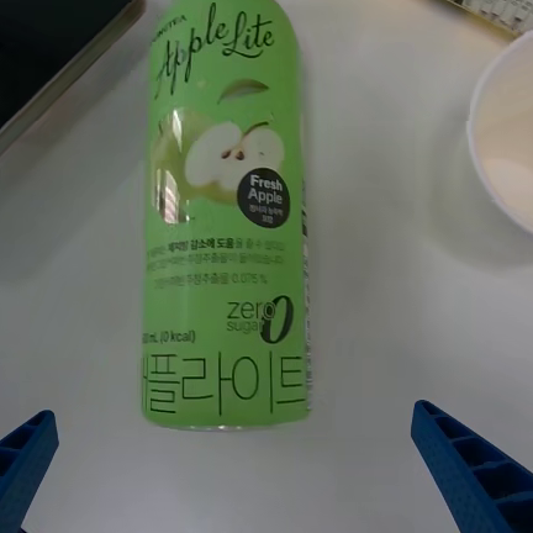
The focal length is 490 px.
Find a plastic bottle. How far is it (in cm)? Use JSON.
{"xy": [226, 205], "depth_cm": 16.3}
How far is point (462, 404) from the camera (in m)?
0.204
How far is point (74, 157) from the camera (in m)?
0.243
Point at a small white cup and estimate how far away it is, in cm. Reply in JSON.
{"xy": [502, 151], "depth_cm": 21.8}
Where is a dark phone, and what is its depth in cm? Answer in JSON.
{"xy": [20, 26], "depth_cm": 21.4}
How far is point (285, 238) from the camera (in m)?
0.168
